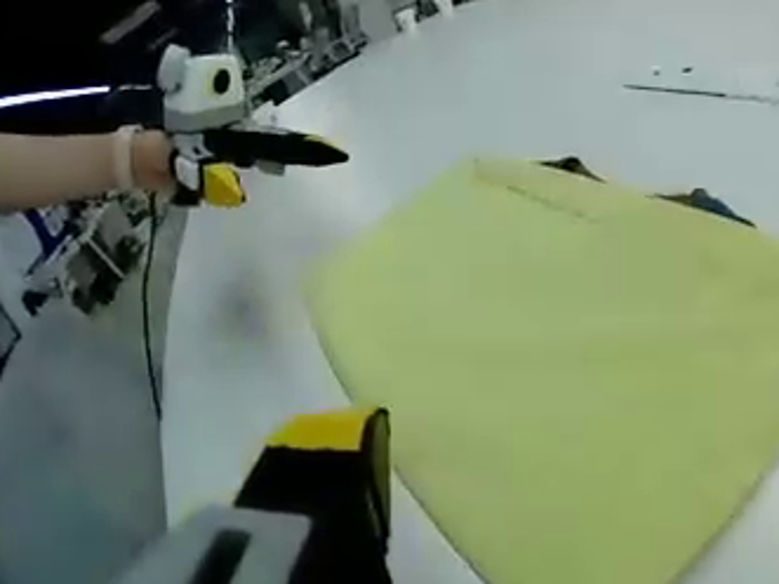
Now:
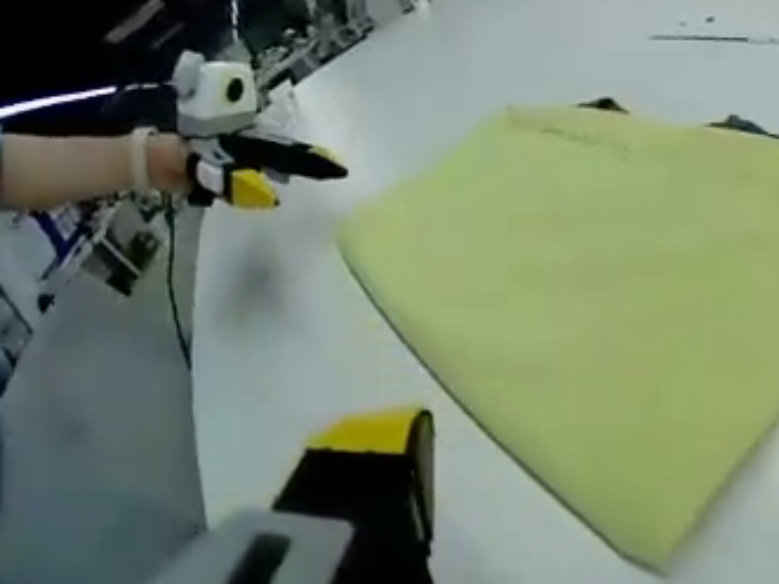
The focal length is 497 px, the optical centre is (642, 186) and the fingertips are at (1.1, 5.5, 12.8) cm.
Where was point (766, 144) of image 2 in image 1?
[731, 228]
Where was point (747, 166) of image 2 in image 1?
[710, 249]
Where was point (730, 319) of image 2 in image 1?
[679, 422]
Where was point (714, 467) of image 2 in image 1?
[657, 570]
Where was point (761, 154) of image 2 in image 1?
[726, 237]
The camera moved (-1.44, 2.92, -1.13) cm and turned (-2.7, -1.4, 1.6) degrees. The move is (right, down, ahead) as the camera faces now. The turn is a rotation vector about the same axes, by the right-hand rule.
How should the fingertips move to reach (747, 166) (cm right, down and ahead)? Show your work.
In image 1: (710, 249)
Lens distortion: small
Corrected for the turn = (710, 249) rotated by (2.7, 1.4, -1.6) degrees = (723, 223)
Shift in y = 223 − 166 = 57 px
Pixels from centre = 223 − 186 = 37 px
Depth = (focal length × move down − pixels from centre × move ahead) ÷ shift = (497 × 2.92 − 37 × (-1.13)) ÷ 57 = (1451.24 − (-41.81)) ÷ 57 = 1493.05 ÷ 57 = 26.2 cm
Right of the camera = (x − centre x) × depth ÷ focal length = (747 − 642) × 26.2 ÷ 497 = 5.5 cm
Down from the camera = (y − centre y) × depth ÷ focal length = (166 − 186) × 26.2 ÷ 497 = -1.1 cm
From the fingertips = (right, down, depth) − fingertips = (5.5, -1.1, 26.2) − (1.1, 5.5, 12.8) = (4.4, -6.6, 13.4) cm
Would the fingertips close on that exact spot? no
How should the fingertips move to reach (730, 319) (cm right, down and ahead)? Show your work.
In image 1: (679, 422)
Lens distortion: too large to triangulate
Depth ≈ 18.9 cm
Right of the camera ≈ 3.5 cm
Down from the camera ≈ 5.2 cm
From the fingertips = (right, down, depth) − fingertips = (3.5, 5.2, 18.9) − (1.1, 5.5, 12.8) = (2.4, -0.3, 6.1) cm
Would the fingertips close on that exact spot? no
